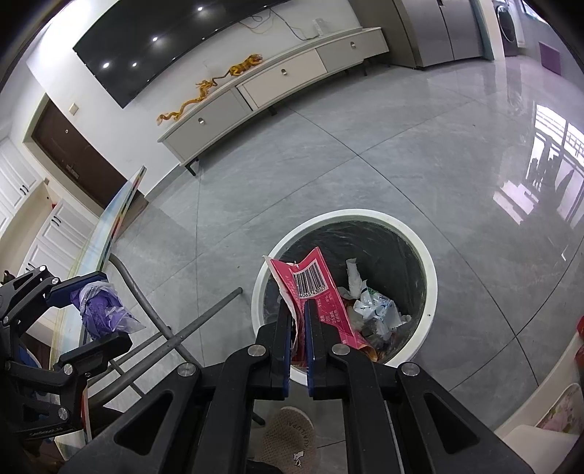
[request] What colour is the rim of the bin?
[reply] The rim of the bin is white.
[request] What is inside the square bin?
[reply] The bin is round; it holds wrappers.
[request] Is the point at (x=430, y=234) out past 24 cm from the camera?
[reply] yes
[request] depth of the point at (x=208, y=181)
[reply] 128.5 cm
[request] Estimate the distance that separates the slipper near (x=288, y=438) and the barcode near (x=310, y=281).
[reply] 43.3 cm
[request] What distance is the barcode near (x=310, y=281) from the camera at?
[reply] 13.0 cm
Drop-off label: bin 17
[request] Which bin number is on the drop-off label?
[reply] The drop-off label says bin 17.
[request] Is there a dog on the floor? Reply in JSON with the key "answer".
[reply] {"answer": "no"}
